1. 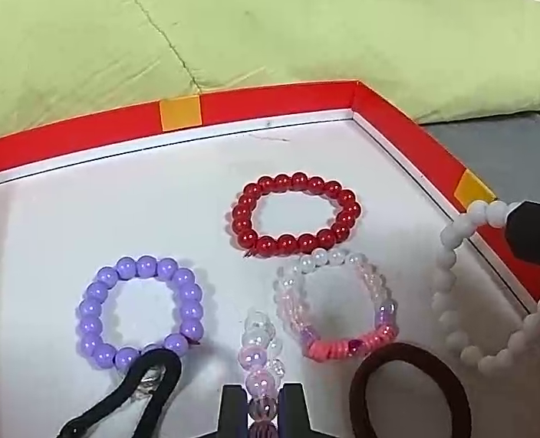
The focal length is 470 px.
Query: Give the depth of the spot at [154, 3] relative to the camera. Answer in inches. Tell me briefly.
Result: About 10.4 inches from the camera.
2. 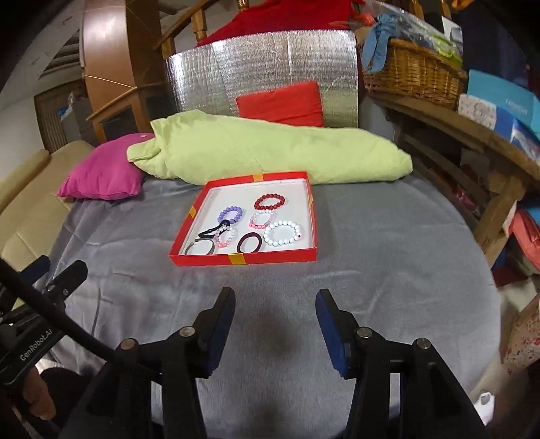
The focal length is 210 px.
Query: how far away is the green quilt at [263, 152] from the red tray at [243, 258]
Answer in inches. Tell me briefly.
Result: Best guess: 12.0 inches.
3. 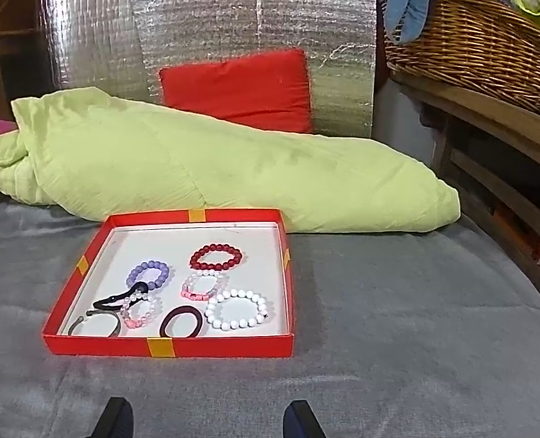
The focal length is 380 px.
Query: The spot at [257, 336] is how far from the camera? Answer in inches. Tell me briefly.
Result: About 13.6 inches.
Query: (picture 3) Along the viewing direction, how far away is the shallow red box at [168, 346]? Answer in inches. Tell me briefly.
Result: It's roughly 13.6 inches from the lens.
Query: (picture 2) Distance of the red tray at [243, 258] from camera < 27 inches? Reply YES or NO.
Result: YES.
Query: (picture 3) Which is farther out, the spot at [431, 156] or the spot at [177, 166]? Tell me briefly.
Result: The spot at [431, 156] is deeper.
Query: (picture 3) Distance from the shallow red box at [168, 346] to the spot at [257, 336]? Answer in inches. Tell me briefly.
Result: Around 3.5 inches.
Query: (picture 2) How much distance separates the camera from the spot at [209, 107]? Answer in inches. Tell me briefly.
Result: The camera is 36.6 inches from the spot at [209, 107].
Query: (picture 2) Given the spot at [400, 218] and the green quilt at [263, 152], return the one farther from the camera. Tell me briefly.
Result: I'd go with the green quilt at [263, 152].
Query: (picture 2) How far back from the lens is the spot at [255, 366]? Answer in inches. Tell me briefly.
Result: Maybe 8.9 inches.
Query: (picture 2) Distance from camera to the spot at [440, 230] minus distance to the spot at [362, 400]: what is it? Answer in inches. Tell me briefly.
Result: Approximately 11.9 inches.
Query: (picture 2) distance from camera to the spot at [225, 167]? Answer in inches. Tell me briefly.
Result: Somewhere near 20.6 inches.
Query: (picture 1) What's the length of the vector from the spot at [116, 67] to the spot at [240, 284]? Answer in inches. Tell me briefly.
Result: Around 6.2 inches.
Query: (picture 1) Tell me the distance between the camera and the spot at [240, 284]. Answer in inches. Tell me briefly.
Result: I'd estimate 8.0 inches.
